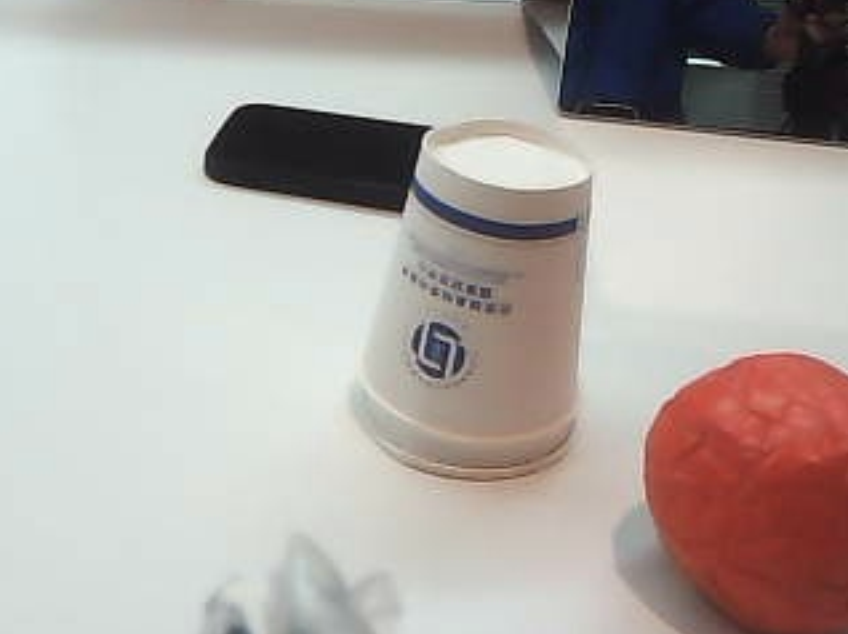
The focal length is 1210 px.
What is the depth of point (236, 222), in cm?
51.9
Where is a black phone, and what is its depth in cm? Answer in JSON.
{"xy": [313, 155], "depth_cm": 56.5}
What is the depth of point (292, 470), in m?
0.375
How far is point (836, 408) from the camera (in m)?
0.317
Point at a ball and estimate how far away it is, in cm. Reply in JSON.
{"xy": [790, 488], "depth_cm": 30.5}
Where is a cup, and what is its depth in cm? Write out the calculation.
Location: (478, 305)
Edges: (445, 475), (538, 128)
Span in the image = sqrt((538 - 445)^2 + (475 - 128)^2) = 359 px
Real span: about 11.4 cm
Distance = focal length * real span / span in the image = 1210 * 11.4 / 359 = 38.4 cm
